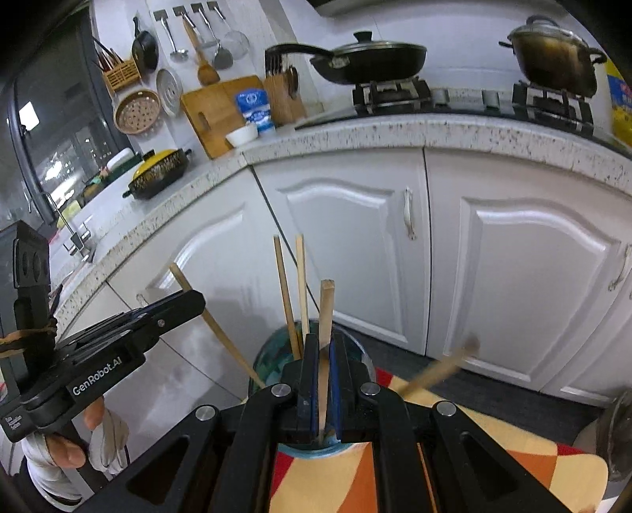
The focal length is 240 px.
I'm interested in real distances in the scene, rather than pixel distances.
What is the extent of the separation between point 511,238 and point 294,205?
506 mm

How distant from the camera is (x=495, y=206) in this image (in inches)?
11.81

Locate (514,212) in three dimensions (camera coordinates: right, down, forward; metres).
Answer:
(0.311, -0.108, 0.282)

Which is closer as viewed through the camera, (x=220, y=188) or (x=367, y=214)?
(x=367, y=214)

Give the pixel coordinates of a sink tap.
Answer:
(75, 233)

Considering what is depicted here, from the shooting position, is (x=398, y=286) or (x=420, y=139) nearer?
(x=420, y=139)

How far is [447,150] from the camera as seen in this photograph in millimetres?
292

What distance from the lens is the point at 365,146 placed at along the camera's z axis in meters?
0.35

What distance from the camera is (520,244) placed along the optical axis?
30.6cm

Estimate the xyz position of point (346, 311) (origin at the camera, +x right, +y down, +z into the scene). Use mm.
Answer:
(100, 113, 864)

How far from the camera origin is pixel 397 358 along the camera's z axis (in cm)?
81.6

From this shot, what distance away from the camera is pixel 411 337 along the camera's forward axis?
727mm

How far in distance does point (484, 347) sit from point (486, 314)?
145mm

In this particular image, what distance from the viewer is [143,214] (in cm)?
44.7

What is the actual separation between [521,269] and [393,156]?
0.31 m

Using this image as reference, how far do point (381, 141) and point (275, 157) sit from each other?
0.26 m

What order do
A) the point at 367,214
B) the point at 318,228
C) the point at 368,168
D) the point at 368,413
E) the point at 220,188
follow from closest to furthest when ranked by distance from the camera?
the point at 368,413, the point at 368,168, the point at 367,214, the point at 220,188, the point at 318,228

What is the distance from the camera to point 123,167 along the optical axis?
69.4 cm
